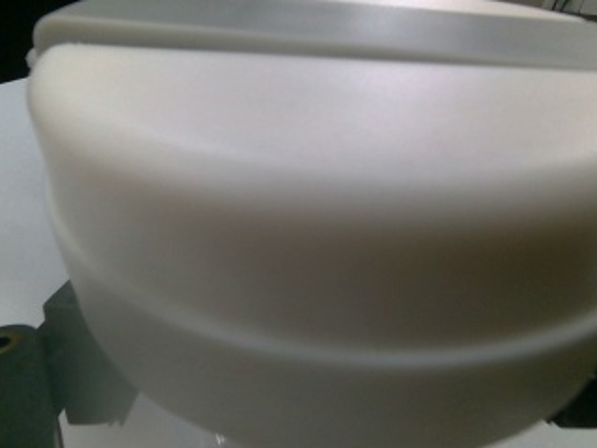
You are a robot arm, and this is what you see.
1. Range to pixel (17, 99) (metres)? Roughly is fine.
Pixel (17, 99) sits about 0.33 metres away.
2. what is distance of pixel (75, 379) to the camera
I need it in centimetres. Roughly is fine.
About 7 centimetres from the camera.
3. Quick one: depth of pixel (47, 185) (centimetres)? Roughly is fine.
Close to 23 centimetres.
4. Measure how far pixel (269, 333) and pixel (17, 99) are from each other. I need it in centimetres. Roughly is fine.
37 centimetres or so.
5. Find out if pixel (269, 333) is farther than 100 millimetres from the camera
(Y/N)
N.
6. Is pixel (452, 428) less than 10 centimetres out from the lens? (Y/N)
Y.
